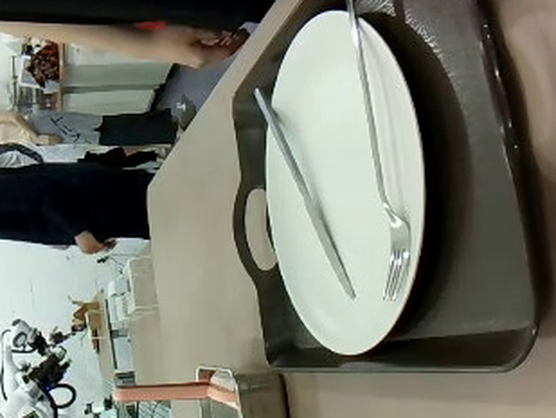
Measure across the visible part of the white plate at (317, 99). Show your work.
Physical span ≈ 25.4 cm
Edge pixels: (345, 13), (345, 354)
Apparent span = 354 − 13 = 341 px
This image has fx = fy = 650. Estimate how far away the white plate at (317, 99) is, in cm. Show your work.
Depth = focal length × physical span ÷ apparent span = 650 × 25.4 ÷ 341 = 48.4 cm
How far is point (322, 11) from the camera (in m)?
0.483
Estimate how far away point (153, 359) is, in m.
2.487
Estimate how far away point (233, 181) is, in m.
0.799
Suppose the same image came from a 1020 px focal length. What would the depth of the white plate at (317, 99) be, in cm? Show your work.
Depth = focal length × physical span ÷ apparent span = 1020 × 25.4 ÷ 341 = 76.0 cm
